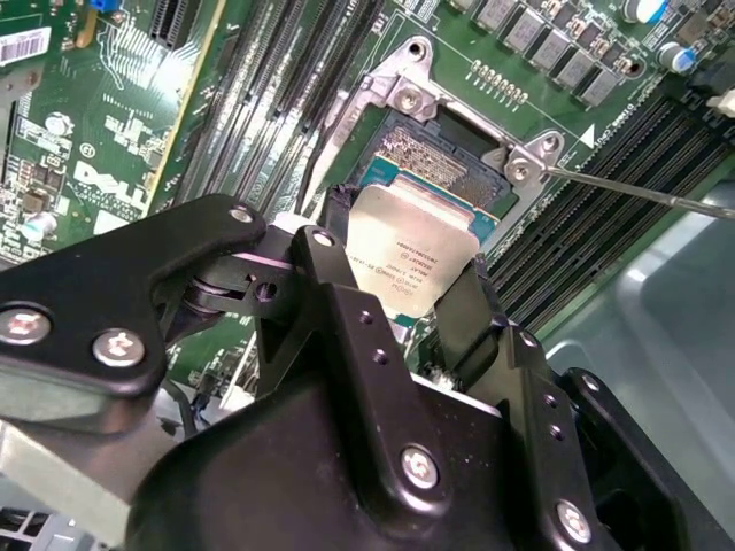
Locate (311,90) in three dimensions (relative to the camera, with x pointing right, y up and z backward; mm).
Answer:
(-18, 59, -147)

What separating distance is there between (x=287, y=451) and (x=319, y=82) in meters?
0.120

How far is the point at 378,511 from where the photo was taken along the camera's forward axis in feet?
0.193

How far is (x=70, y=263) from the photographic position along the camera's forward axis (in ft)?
0.228

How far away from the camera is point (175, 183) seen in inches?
6.03

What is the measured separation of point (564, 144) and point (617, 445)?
10.2cm

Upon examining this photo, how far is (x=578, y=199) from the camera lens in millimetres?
166

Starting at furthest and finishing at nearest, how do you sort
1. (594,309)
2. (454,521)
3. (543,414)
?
(594,309)
(543,414)
(454,521)

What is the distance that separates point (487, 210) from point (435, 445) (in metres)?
0.117

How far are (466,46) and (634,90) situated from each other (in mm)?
57

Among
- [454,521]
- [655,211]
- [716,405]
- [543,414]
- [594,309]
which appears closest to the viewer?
[454,521]

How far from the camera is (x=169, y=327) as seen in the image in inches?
3.74

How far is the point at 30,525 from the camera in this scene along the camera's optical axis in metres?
0.210

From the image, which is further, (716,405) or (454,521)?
(716,405)

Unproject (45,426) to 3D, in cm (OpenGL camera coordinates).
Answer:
(-4.1, -2.0, -5.7)

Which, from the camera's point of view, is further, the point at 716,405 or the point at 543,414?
the point at 716,405

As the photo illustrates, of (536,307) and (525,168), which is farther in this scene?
(536,307)

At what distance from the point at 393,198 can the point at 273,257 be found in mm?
47

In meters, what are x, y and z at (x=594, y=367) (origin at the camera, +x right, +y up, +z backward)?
(0.091, -0.038, -0.180)

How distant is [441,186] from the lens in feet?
0.526

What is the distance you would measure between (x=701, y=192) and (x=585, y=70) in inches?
2.80

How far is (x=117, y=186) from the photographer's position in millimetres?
169

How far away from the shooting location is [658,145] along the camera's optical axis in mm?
153
